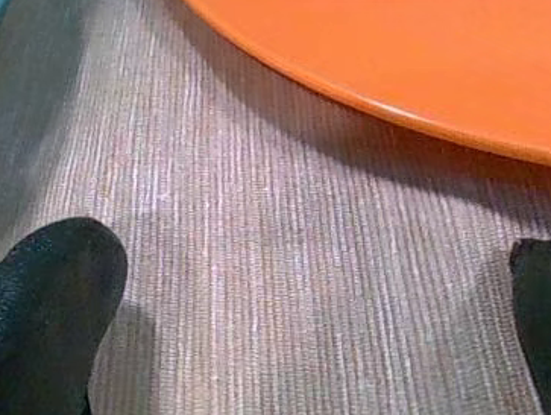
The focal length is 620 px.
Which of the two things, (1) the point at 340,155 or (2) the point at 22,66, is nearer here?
(1) the point at 340,155

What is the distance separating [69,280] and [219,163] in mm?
51

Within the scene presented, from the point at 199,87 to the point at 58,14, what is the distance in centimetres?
5.6

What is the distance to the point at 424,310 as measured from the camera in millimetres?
101

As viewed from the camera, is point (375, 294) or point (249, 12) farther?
point (249, 12)

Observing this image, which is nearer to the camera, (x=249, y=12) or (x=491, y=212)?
(x=491, y=212)

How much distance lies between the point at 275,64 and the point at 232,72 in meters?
0.018

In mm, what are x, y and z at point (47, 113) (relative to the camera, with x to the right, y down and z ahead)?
(-54, -22, 144)

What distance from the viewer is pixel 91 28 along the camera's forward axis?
6.26 inches

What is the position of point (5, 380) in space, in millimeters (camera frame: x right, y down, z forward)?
(-28, 18, 63)

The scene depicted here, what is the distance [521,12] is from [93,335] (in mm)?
101

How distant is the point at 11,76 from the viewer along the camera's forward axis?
6.07 inches

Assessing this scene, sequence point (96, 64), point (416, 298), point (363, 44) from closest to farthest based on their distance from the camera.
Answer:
point (416, 298)
point (363, 44)
point (96, 64)

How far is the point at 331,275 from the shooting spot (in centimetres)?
10.7

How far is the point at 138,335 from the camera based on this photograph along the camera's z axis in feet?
0.353

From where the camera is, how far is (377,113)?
0.365ft

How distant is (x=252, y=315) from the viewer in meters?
0.105

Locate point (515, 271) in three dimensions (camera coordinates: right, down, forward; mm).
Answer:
(38, 10, 98)

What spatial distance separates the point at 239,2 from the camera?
13.8cm

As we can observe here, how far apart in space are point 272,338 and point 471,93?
0.056m

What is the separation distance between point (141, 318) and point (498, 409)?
0.197 feet

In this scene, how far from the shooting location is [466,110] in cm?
10.8

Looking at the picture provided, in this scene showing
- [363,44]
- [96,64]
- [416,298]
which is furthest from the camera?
[96,64]
